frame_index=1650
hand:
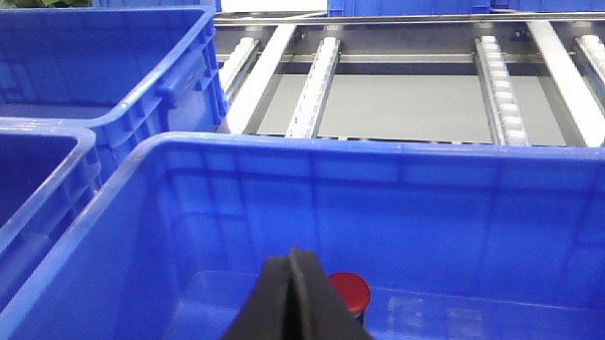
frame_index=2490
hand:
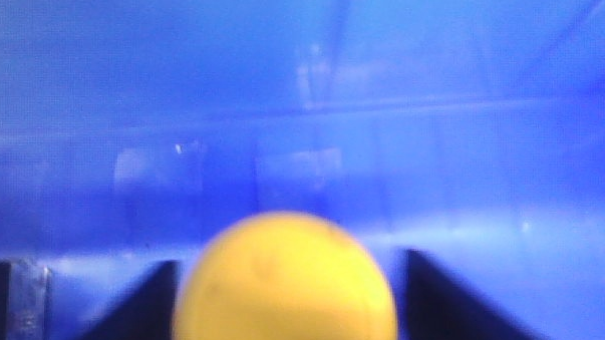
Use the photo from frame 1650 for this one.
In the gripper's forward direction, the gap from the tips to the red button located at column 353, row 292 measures 22 cm.
